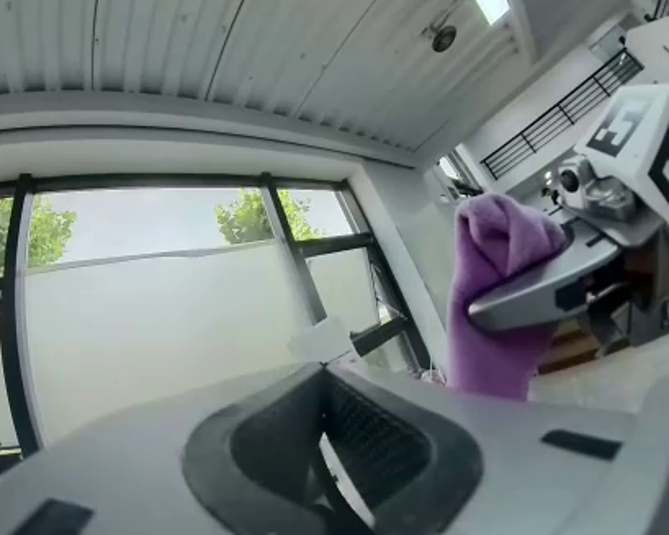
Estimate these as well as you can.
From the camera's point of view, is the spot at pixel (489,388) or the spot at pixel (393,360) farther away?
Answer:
The spot at pixel (393,360).
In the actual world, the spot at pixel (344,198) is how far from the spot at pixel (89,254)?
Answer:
2.12 m.
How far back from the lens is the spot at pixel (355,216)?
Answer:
2.34 m.
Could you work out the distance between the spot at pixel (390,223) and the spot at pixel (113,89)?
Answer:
2.25 m.
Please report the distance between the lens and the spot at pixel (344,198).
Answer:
2.40 m.
